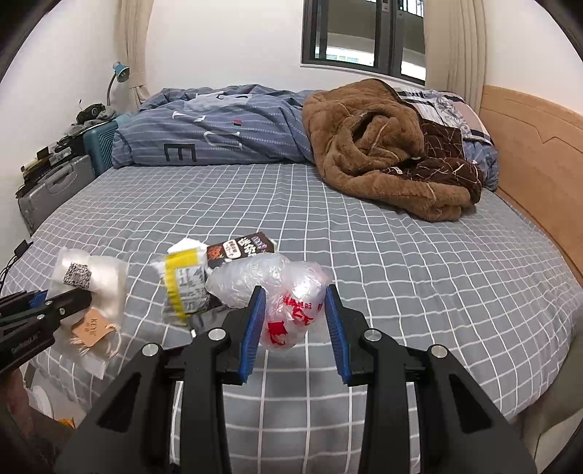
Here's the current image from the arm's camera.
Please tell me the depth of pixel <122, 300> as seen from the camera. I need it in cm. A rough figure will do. 14
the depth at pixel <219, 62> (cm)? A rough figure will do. 91
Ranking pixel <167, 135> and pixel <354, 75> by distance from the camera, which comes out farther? pixel <354, 75>
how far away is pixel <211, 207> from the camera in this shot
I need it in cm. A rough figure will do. 55
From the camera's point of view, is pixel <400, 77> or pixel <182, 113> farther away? pixel <400, 77>
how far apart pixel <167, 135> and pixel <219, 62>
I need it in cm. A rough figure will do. 58
